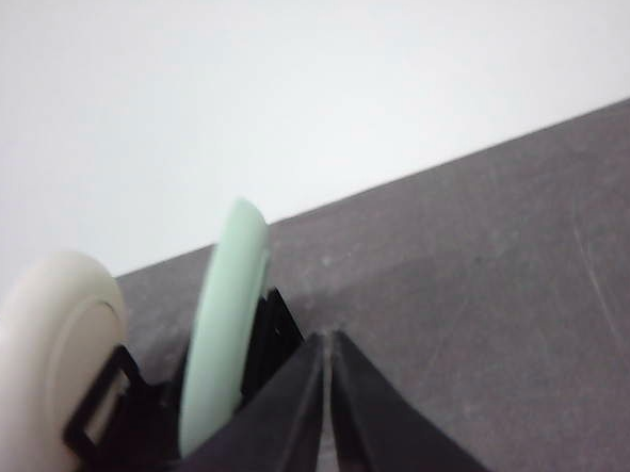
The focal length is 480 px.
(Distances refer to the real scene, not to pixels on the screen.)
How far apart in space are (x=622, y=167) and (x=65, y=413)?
1.934 feet

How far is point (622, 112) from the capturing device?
0.642 meters

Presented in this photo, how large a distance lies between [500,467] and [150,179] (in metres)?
0.661

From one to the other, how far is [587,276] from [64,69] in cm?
72.8

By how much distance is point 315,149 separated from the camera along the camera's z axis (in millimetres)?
743

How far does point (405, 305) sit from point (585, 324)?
0.516 feet

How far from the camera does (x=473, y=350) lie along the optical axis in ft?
1.254

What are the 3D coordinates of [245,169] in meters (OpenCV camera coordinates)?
(-0.110, -0.105, 0.766)

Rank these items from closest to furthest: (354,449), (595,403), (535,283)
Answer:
(354,449)
(595,403)
(535,283)

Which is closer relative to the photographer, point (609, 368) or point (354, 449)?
point (354, 449)

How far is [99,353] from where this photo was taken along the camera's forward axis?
42.8cm

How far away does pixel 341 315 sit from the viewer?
1.621ft

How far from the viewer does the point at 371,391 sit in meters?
0.091

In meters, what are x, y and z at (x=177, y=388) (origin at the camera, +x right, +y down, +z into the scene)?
(-0.106, 0.118, 0.377)

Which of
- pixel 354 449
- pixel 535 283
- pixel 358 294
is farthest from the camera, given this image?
pixel 358 294

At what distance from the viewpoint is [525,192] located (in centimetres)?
56.1

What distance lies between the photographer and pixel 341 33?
2.189 ft

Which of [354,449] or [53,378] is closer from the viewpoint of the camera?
[354,449]

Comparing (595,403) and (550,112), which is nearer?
(595,403)

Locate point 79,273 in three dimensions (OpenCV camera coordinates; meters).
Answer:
(-0.188, 0.030, 0.392)

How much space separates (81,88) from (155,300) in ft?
1.096

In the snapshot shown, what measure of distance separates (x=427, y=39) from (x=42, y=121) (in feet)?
1.939

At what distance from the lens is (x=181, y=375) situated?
1.273 feet
